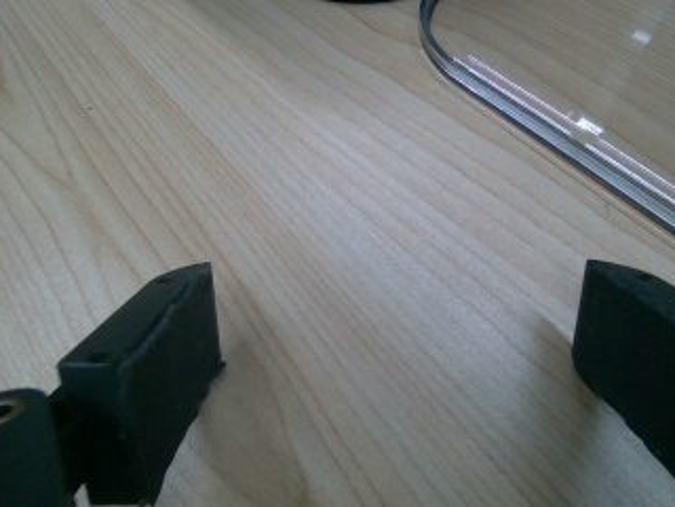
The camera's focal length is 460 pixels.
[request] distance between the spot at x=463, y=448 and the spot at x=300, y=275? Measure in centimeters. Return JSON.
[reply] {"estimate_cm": 5.2}
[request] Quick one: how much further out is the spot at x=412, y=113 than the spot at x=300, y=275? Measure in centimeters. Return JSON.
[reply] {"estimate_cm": 2.5}
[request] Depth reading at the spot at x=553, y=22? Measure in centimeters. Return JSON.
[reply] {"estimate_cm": 15.5}
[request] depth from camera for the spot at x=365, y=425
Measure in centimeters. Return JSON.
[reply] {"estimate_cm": 9.4}
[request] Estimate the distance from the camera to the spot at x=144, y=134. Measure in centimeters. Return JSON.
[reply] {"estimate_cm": 13.7}
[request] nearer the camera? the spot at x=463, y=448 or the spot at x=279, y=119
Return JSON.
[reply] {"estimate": "spot at x=463, y=448"}
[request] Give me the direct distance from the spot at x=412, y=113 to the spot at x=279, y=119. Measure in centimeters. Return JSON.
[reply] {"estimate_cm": 4.0}
